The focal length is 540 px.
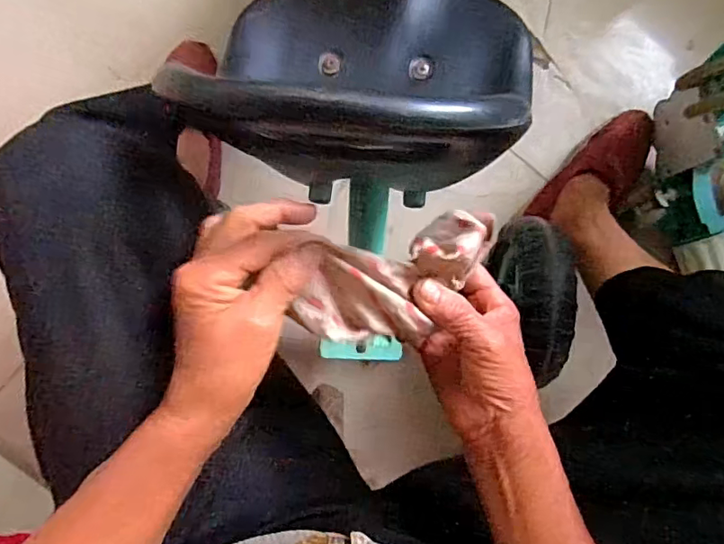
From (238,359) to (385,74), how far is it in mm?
265

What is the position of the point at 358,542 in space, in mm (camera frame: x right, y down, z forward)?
(-1, 155, 308)

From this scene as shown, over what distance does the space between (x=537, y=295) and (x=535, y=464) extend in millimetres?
252

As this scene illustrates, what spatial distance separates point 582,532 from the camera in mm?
315

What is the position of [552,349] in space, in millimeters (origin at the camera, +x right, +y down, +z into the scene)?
(197, 79, 539)

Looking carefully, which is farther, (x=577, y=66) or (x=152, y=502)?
(x=577, y=66)

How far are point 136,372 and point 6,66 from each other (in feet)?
2.049

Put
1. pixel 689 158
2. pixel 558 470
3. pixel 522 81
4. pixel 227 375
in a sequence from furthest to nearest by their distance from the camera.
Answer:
pixel 689 158
pixel 522 81
pixel 558 470
pixel 227 375

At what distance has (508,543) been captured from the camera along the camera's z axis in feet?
1.066

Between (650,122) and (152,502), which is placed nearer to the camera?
(152,502)

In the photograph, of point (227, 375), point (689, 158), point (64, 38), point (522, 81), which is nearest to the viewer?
point (227, 375)

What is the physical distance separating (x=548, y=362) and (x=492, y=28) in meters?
0.321

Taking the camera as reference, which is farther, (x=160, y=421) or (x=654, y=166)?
(x=654, y=166)

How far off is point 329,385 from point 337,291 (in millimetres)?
393

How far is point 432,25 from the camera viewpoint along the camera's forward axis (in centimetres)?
43.2

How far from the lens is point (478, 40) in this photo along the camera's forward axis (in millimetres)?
422

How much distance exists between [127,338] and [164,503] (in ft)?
0.377

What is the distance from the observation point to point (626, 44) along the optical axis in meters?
0.718

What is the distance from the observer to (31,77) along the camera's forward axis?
0.770 m

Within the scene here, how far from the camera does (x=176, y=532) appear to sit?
1.161ft

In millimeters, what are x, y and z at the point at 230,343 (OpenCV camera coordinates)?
(-68, 38, 287)

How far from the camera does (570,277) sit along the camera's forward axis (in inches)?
21.05

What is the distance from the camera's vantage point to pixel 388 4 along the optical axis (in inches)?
17.55
